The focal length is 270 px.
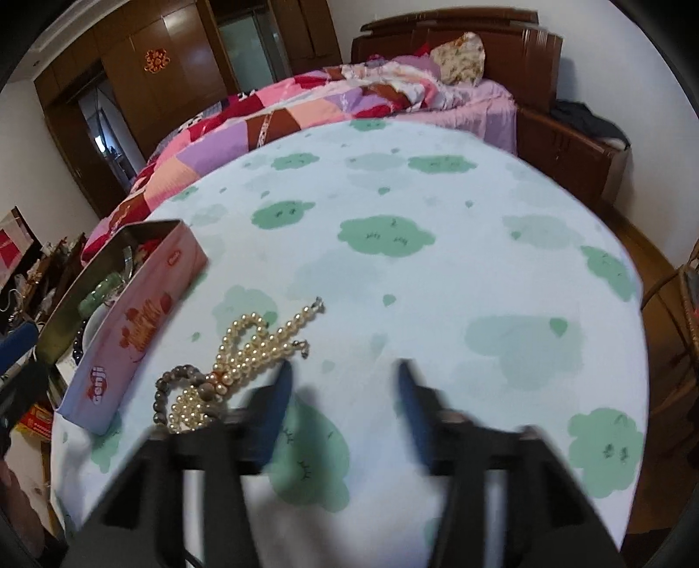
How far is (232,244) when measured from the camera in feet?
0.753

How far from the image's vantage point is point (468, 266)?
0.153 m

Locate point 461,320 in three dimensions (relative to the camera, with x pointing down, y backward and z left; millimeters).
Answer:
(12, -133, -64)

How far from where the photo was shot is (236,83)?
197.2 cm

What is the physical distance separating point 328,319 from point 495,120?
4.106 feet

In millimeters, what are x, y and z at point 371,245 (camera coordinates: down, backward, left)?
(-37, -184, -21)

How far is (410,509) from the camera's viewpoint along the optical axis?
0.082 meters

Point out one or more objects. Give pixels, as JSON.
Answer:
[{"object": "dark bead bracelet", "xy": [173, 385]}, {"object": "pearl necklace", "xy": [258, 344]}]

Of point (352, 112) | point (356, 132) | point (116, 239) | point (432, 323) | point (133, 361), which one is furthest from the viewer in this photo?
point (352, 112)

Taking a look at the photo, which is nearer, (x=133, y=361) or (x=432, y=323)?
(x=432, y=323)

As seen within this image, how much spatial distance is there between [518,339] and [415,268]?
3.01 inches

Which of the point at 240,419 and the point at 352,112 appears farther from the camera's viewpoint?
the point at 352,112

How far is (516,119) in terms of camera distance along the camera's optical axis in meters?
0.857

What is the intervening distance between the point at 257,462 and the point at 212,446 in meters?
0.014

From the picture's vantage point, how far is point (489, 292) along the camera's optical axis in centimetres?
13.8

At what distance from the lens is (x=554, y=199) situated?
0.167m

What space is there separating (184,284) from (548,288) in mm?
273

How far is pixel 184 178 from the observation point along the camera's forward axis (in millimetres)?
672
